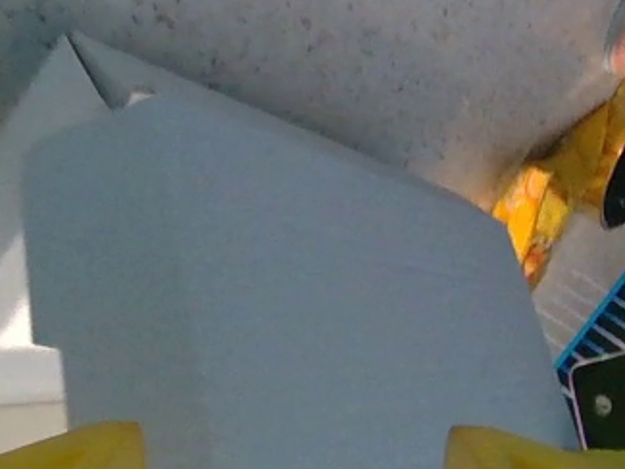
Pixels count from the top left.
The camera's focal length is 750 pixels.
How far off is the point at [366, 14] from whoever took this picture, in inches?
~10.2 in
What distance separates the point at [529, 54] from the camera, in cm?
~36.2 cm
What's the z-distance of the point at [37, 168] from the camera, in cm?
~14.0 cm
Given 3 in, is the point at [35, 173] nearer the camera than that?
Nope
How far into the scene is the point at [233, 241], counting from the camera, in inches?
~5.5 in
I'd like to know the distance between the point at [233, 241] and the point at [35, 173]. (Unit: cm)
~4.0 cm
